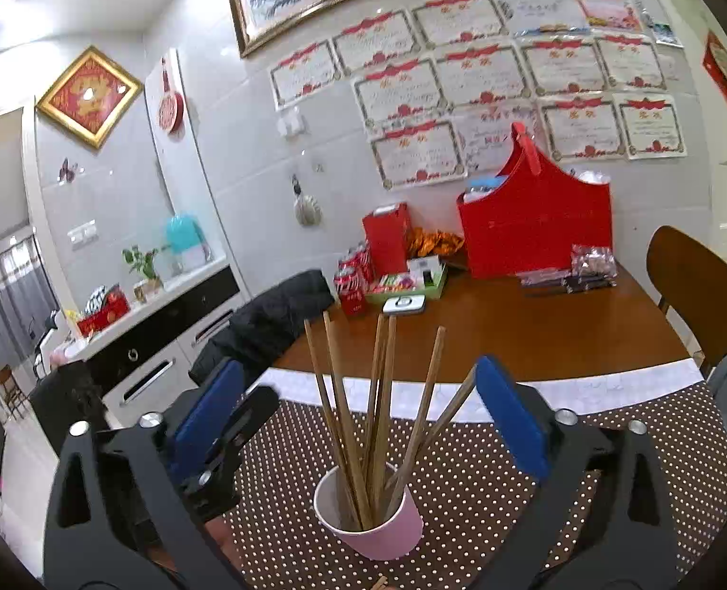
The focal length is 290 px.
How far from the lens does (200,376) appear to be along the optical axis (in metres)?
0.576

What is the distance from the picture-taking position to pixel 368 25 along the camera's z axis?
0.634 m

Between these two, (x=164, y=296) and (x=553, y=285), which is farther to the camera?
(x=164, y=296)

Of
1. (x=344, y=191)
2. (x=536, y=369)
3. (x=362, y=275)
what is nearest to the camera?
(x=536, y=369)

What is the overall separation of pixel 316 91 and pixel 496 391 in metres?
1.040

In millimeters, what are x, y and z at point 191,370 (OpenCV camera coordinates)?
(-397, 182, 581)

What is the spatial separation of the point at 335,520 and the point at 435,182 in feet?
2.851

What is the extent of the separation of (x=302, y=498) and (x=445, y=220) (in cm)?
82.9

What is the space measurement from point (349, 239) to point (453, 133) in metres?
0.516

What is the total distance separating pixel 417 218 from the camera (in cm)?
91.2

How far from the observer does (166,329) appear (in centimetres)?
100.1

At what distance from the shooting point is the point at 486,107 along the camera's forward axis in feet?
2.169

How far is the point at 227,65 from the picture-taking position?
2.799 feet

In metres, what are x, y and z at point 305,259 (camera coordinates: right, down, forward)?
(-0.233, -0.141, 1.166)

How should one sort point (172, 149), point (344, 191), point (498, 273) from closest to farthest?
1. point (498, 273)
2. point (344, 191)
3. point (172, 149)

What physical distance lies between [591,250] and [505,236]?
233mm

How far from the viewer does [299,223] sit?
109.4cm

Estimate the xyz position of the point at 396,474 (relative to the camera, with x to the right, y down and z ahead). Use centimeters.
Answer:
(2.8, 15.1, 21.3)

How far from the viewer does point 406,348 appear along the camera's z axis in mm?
559

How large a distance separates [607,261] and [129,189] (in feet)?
6.300

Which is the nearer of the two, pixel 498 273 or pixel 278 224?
pixel 498 273

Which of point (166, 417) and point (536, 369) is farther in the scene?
point (536, 369)

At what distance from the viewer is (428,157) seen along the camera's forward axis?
2.636 ft
